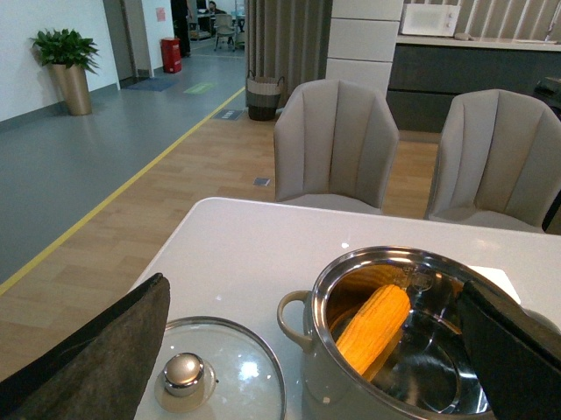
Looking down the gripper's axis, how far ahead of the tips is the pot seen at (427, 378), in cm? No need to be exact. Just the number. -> 18
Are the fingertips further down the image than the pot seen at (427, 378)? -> no
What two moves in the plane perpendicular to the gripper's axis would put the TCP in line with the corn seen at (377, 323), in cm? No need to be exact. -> 11 to the right; 25 down
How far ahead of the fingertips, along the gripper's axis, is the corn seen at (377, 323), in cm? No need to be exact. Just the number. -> 21
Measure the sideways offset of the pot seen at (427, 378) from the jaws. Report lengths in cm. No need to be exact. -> 16 to the right
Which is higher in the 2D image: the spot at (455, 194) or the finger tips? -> the spot at (455, 194)
